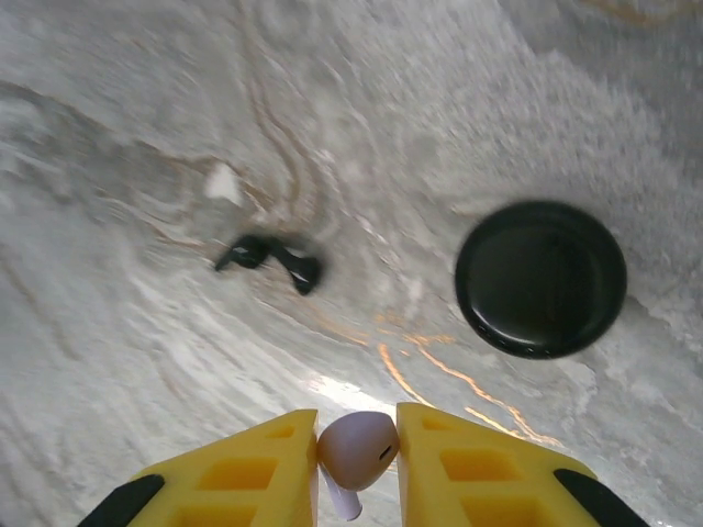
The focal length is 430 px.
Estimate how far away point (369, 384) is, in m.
0.175
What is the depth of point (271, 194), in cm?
19.0
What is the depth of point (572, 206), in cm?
13.6
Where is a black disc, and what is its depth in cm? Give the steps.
Pixel: (540, 279)
Opposite edges: (540, 202), (540, 358)
Apparent span = 358 - 202 = 156 px
Actual span ~ 4.7 cm
Depth = focal length * actual span / apparent span = 430 * 4.7 / 156 = 13.0 cm
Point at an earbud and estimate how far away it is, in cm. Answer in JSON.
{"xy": [359, 445], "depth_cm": 8.7}
